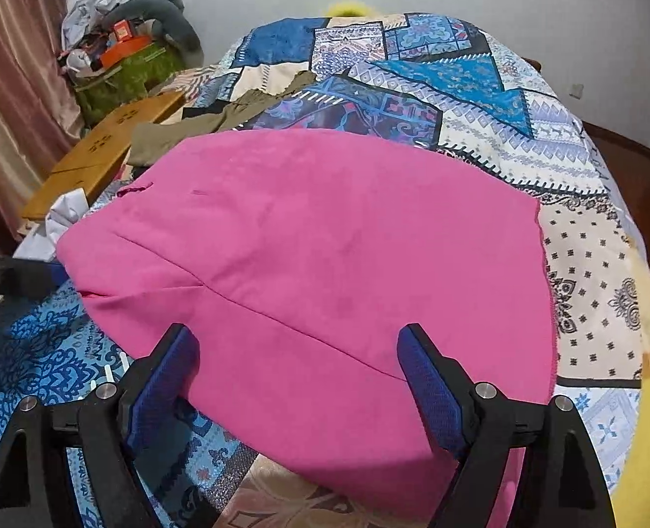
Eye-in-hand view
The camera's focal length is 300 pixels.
What's the distance from my viewpoint to the wooden lap table seen at 107,147? I need it in inches. Round it. Answer in JSON.
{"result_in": 23}
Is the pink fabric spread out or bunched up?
It is spread out mostly flat, with a few creases.
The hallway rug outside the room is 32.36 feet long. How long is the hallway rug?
The hallway rug is 32.36 feet long.
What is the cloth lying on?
A bed with a patchwork-patterned cover
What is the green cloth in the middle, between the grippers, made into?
The cloth there is pink, not green
